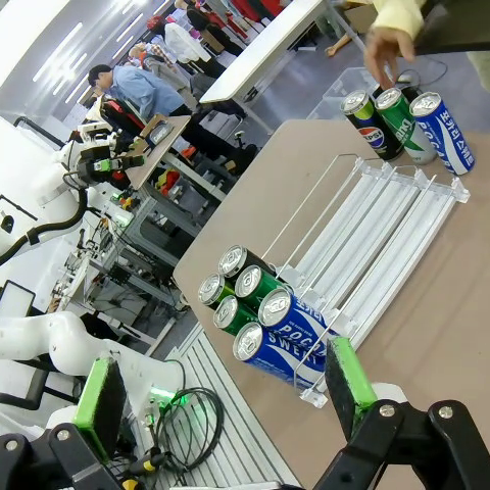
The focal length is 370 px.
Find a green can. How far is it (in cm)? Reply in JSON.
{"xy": [232, 315], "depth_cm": 50.8}
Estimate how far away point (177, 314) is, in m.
2.963
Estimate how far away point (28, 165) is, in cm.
357.6
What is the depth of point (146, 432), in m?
0.993
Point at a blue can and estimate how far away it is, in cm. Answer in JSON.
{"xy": [259, 347], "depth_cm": 43.6}
